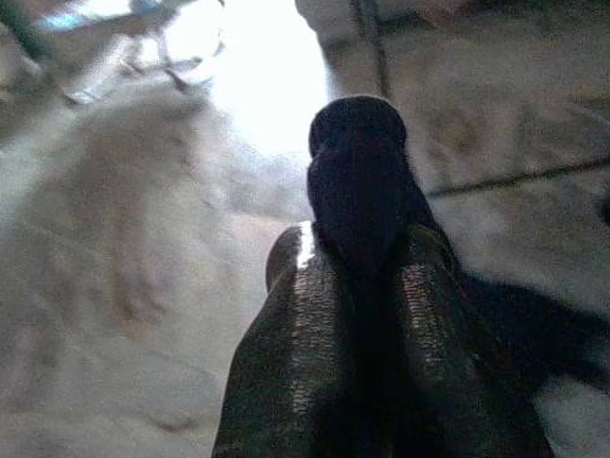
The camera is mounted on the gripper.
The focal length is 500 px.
Compute the depth difference, point [148, 454] minus point [443, 321]. [centimeters] A rough figure will do. Tell me briefly. From the viewpoint, point [148, 454] is farther than point [443, 321] by approximately 79 centimeters.
What is the distance between the camera and point [473, 146] in centimeters? A rough figure will do. Tell me briefly. Relative to the camera, point [473, 146] sits at a depth of 111 centimeters.
Point [330, 292] is how far from the camera in centimeters? A rough figure will do. Tell me briefly. The depth of point [330, 292] is 7 centimeters.
point [301, 299] or point [164, 285] nearer to camera
Tell me briefly. Between point [301, 299] and point [164, 285], the one that comes first in depth is point [301, 299].
How far from the camera would you say point [369, 259] is in centimeters? A rough figure will do. Tell me briefly. From the lens, point [369, 259] is about 8 centimeters away.
What's the length of the vector from point [473, 146] to point [443, 321] in centimeters? A rough figure will do. Tell me briefly. The distance separating point [473, 146] and point [443, 321] is roughly 112 centimeters.
